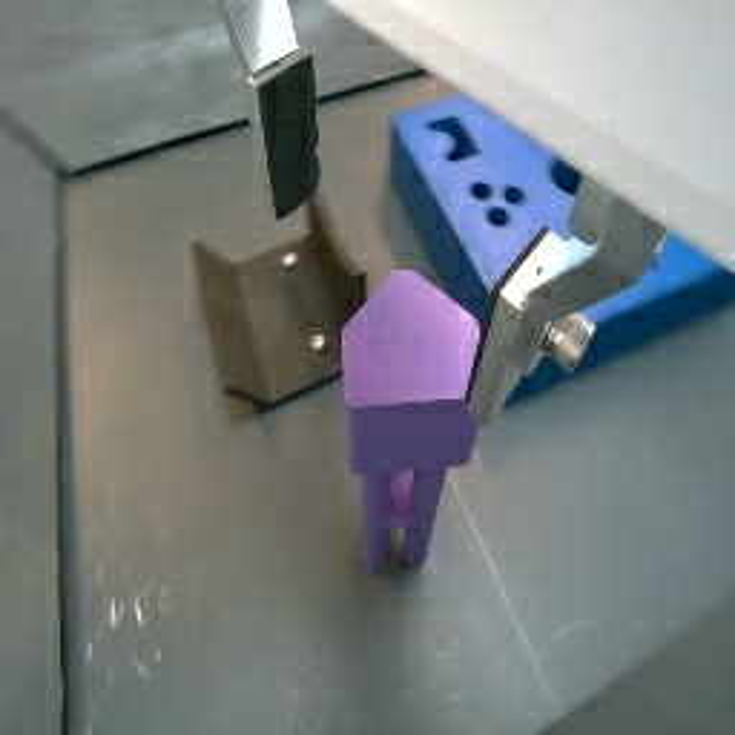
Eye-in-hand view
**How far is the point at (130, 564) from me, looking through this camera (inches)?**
11.2

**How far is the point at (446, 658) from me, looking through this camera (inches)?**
10.1

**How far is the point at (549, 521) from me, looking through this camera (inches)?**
11.5

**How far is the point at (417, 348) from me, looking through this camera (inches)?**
6.6

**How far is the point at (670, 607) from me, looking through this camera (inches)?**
10.5

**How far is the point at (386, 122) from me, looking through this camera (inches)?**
19.8

